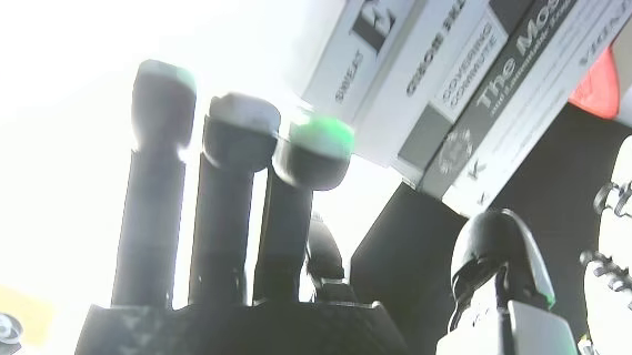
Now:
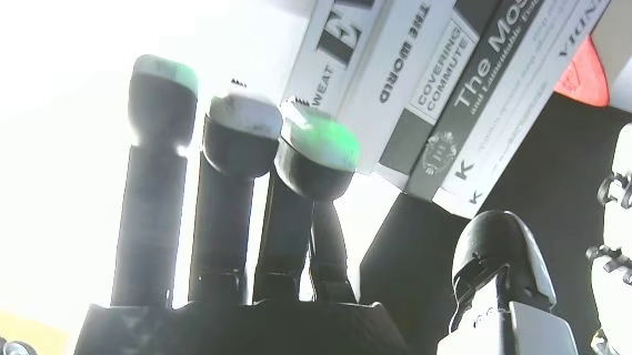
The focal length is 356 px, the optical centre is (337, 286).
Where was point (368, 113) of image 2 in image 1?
[392, 104]
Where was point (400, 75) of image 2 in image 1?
[428, 68]
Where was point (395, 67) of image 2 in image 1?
[426, 58]
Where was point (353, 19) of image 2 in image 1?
[389, 4]
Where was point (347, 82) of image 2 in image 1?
[375, 71]
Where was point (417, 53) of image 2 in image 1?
[447, 47]
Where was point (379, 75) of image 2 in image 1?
[409, 66]
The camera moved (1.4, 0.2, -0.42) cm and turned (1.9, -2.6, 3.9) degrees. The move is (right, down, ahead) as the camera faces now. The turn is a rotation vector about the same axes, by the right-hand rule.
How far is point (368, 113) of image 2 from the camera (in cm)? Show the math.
In image 1: (392, 104)
Lens distortion: small
With the camera's turn undone = (392, 104) rotated by (-1.9, 2.6, -3.9) degrees = (396, 114)
Parallax in x = 396 − 368 = 28 px
Pixels from centre = 396 − 337 = 59 px
Depth = (focal length × move right − pixels from centre × move ahead) / parallax = (356 × 1.4 − 59 × (-0.42)) / 28 = (498.4 − (-24.78)) / 28 = 523.18 / 28 = 18.7 cm
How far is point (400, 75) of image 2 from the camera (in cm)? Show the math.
In image 1: (428, 68)
Lens distortion: small
With the camera's turn undone = (428, 68) rotated by (-1.9, 2.6, -3.9) degrees = (429, 75)
Parallax in x = 429 − 400 = 29 px
Pixels from centre = 429 − 337 = 92 px
Depth = (focal length × move right − pixels from centre × move ahead) / parallax = (356 × 1.4 − 92 × (-0.42)) / 29 = (498.4 − (-38.64)) / 29 = 537.04 / 29 = 18.5 cm
